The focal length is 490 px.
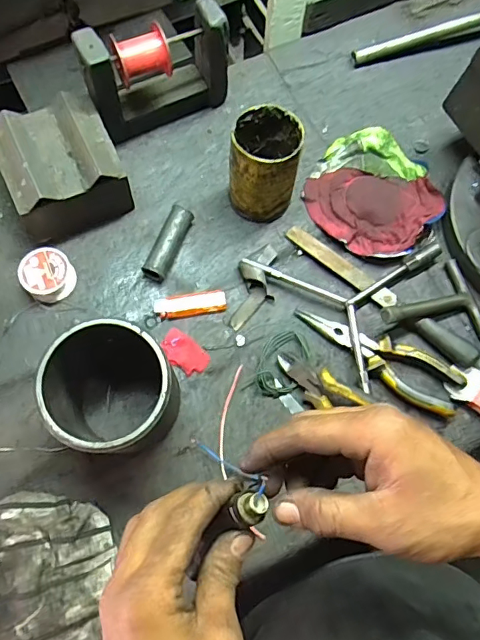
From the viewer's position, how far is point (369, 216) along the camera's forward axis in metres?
0.591

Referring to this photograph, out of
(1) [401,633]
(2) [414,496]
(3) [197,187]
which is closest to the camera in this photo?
(2) [414,496]

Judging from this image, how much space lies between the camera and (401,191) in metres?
0.606

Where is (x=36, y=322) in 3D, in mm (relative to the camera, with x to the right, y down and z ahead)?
(-228, 3, 551)

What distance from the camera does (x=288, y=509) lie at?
27.8 cm

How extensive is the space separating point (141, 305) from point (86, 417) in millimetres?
137

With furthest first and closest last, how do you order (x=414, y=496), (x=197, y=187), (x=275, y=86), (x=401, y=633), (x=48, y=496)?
(x=275, y=86), (x=197, y=187), (x=48, y=496), (x=401, y=633), (x=414, y=496)

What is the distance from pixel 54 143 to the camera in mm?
535

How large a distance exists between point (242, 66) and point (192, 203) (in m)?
0.229

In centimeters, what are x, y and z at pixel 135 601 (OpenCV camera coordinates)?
(-5.4, 14.6, 25.5)

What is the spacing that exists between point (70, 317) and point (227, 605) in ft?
1.225

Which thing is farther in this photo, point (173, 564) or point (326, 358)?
point (326, 358)

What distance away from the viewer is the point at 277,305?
0.573 metres

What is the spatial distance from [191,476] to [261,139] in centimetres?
38.2

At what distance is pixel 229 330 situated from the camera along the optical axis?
562 mm

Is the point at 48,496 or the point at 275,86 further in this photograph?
the point at 275,86

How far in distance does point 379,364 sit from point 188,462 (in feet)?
0.754

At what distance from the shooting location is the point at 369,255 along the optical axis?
57.8cm

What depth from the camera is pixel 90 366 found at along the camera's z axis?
51.6 centimetres

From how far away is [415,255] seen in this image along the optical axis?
0.579m

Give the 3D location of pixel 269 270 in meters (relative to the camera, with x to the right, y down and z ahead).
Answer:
(0.034, -0.058, 0.570)

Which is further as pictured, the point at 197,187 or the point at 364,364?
the point at 197,187

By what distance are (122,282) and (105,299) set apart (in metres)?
0.027
